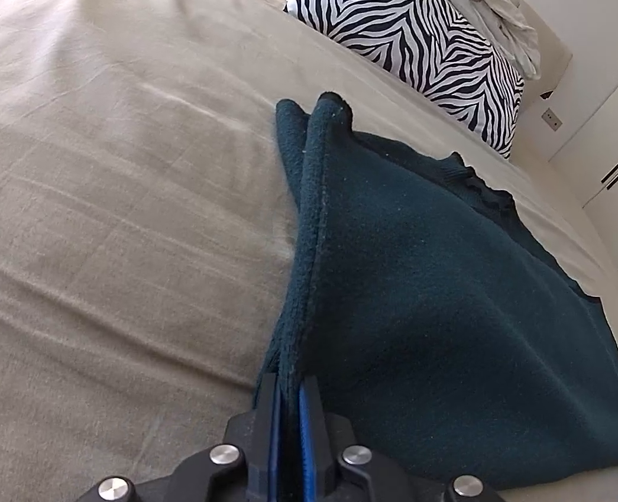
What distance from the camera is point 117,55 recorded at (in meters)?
0.161

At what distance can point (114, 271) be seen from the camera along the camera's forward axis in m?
0.091

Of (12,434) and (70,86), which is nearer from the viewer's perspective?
(12,434)

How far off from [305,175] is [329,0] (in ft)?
1.617

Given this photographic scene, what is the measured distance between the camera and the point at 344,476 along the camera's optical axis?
6.8 cm

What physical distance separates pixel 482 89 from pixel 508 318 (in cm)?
54.8

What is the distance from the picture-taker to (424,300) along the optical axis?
5.53 inches

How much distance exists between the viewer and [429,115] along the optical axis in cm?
44.3

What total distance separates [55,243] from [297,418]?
83mm

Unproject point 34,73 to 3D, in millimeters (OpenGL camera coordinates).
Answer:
(-125, 89, -120)

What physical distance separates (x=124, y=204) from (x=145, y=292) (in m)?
0.033

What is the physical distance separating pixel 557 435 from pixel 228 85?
280 millimetres

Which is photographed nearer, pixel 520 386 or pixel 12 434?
pixel 12 434

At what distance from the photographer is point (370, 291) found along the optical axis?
0.132 m

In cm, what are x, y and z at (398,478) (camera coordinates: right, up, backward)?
(2.0, -4.7, -6.4)

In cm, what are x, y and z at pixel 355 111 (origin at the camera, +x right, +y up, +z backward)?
(3.8, 11.2, -27.6)

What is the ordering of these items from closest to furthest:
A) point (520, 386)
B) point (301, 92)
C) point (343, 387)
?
point (343, 387) < point (520, 386) < point (301, 92)

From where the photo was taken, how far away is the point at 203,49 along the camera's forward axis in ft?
0.735

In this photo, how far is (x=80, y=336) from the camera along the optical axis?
0.075m

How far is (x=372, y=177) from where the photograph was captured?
181 mm

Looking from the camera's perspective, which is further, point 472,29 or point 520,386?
point 472,29

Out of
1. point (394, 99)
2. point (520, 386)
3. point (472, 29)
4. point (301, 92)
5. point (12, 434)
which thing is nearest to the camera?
point (12, 434)

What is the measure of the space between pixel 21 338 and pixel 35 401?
0.016 meters
